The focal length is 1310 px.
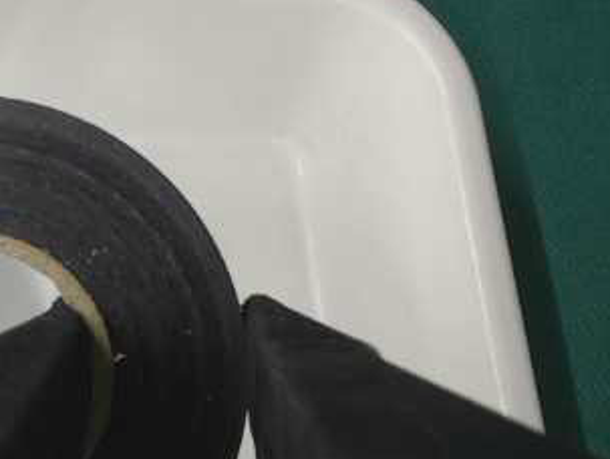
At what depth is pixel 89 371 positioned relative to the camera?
14.7 cm

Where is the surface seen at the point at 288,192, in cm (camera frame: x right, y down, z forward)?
(-0.4, -0.8, 29.5)

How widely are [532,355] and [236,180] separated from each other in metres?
0.078

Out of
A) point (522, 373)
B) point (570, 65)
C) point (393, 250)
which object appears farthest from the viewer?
point (570, 65)

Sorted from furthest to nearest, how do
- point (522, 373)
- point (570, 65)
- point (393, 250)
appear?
point (570, 65) → point (393, 250) → point (522, 373)

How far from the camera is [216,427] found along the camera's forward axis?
0.489 ft

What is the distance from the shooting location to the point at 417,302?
0.881 ft

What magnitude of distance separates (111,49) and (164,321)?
0.129m

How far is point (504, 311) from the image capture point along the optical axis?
25.3 cm

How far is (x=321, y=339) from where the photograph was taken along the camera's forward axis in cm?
13.4

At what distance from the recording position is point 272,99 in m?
0.289

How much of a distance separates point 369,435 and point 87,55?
0.178m

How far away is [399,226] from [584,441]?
0.068 metres

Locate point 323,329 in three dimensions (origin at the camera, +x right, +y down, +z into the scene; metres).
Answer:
(0.002, 0.011, 0.139)

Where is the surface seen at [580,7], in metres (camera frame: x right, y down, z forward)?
(0.070, -0.057, 0.345)

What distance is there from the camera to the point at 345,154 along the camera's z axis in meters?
0.291

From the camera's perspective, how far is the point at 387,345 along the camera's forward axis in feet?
0.899

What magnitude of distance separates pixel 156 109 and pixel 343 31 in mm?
44

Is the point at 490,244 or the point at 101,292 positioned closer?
the point at 101,292

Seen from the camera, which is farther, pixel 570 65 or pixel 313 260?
pixel 570 65

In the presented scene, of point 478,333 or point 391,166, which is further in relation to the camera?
point 391,166

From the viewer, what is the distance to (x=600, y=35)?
1.128 ft
